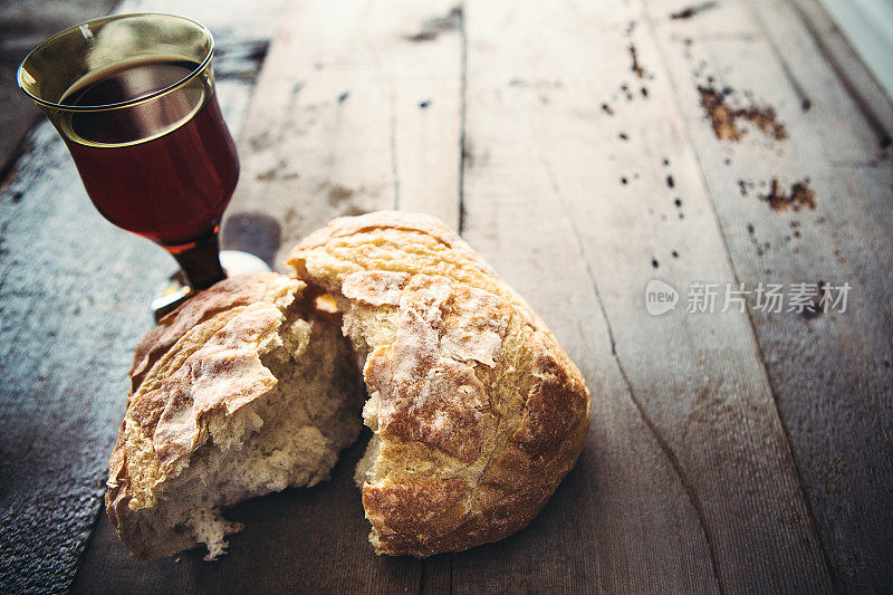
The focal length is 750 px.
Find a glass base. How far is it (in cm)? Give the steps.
Pixel: (185, 291)
Edge pixels: (151, 306), (257, 257)
Apparent size = sqrt((257 - 151)^2 + (306 - 257)^2) = 117 px
Actual size: about 6.3 cm
Depth = focal length * actual size / apparent size = 750 * 6.3 / 117 = 40.4 cm
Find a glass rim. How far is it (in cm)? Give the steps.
Pixel: (127, 102)
Edge pixels: (18, 84), (214, 46)
Apparent size = sqrt((214 - 18)^2 + (84 - 46)^2) = 200 px
Actual size: about 7.9 cm
Depth = focal length * actual size / apparent size = 750 * 7.9 / 200 = 29.6 cm
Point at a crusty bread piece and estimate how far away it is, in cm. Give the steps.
Pixel: (445, 383)
Edge pixels: (378, 212), (506, 534)
Apparent size = sqrt((506 - 378)^2 + (534 - 212)^2) = 347 px
Actual size: about 13.9 cm
Depth = focal length * actual size / apparent size = 750 * 13.9 / 347 = 30.0 cm
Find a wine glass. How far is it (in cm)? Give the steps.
Pixel: (145, 134)
Edge pixels: (89, 22), (217, 279)
Apparent size = sqrt((217 - 89)^2 + (279 - 22)^2) = 287 px
Actual size: about 12.1 cm
Depth = focal length * actual size / apparent size = 750 * 12.1 / 287 = 31.6 cm
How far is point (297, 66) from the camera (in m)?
0.54
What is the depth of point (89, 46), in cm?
31.7
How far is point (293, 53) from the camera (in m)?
0.55
